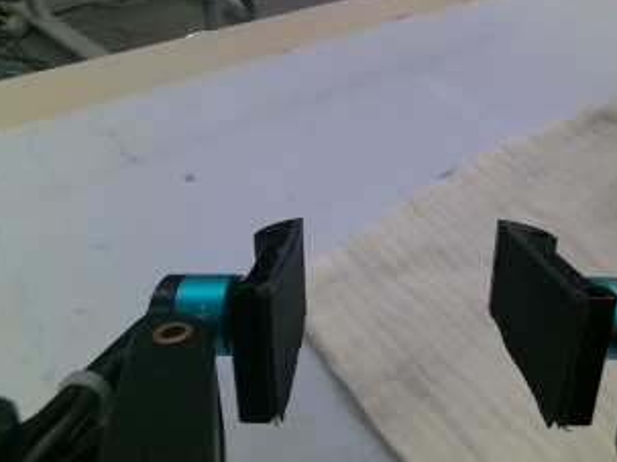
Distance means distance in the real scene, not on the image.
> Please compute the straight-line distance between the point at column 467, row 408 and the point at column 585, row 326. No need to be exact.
0.13 metres
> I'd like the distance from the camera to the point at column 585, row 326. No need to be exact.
0.06 metres
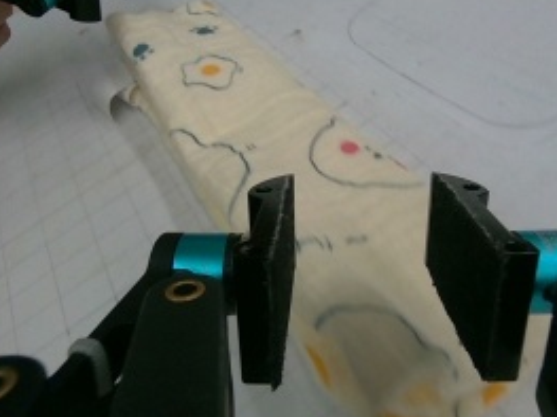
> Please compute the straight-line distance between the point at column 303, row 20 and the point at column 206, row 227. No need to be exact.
0.16 metres
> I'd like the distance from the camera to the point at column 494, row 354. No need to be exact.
0.07 metres
